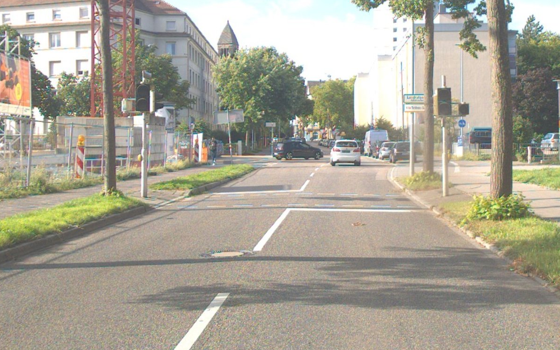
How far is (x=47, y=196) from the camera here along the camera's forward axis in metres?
22.3

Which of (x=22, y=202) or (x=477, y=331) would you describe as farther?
(x=22, y=202)

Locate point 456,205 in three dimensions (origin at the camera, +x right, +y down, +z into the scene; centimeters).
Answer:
(411, 68, 1747)

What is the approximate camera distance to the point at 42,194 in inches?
863

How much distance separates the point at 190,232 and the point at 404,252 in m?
4.74

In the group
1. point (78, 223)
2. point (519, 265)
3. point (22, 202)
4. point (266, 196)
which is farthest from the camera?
point (266, 196)

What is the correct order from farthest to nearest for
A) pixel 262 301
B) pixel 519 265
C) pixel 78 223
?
pixel 78 223
pixel 519 265
pixel 262 301

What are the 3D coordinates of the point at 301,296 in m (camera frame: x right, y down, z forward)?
(0.22, 1.20, 7.91)

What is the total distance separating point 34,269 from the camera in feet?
33.9

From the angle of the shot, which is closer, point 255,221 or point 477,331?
point 477,331

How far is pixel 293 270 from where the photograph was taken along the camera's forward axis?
376 inches

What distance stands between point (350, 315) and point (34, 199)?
1582cm

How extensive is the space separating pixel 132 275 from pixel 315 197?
45.3ft

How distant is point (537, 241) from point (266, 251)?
4043 mm

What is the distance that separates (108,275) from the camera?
31.5ft

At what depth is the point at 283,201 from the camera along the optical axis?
849 inches

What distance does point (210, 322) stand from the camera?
6816 mm

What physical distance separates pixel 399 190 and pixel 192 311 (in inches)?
777

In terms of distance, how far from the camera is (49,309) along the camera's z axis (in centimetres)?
783

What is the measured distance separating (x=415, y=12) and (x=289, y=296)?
18.2 m

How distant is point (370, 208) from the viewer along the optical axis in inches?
756

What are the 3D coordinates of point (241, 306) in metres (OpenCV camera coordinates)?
(-0.36, 1.19, 7.30)

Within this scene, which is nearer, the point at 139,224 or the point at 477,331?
the point at 477,331
